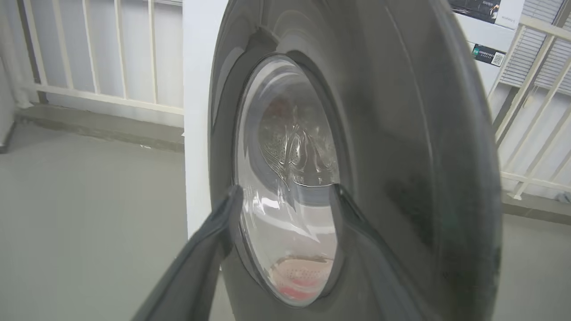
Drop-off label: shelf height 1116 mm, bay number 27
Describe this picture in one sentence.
A gripper's two dark fingers reach toward a large dark round door with a clear glass center, which looks like a front-loading washing machine door, with a grey floor and pale railings behind it.
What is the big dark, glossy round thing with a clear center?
It looks like the open door of a front-loading washing machine.
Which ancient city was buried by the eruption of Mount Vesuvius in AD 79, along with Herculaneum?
Pompeii
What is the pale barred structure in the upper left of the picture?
It is a white metal railing.
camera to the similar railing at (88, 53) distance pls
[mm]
Around 1073 mm.
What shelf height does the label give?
1116 mm
